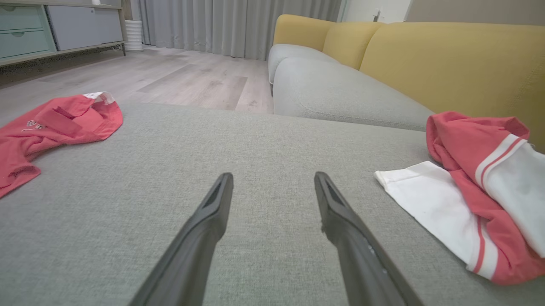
Prompt: Report the depth value at the garment at (468, 178).
Response: About 9.6 in from the camera.

Prompt: Report the depth value at pixel (260, 149).
Response: About 11.0 in from the camera.

Prompt: Report the depth value at pixel (256, 192).
Response: About 8.4 in from the camera.

Prompt: Report the depth value at pixel (59, 218).
Response: About 6.5 in from the camera.

Prompt: Report the depth value at pixel (357, 75).
Response: About 43.0 in from the camera.

Prompt: Report the depth value at pixel (450, 220).
Response: About 8.2 in from the camera.

Prompt: What's the camera's distance to pixel (132, 61)?
Response: Somewhere near 84.4 in.

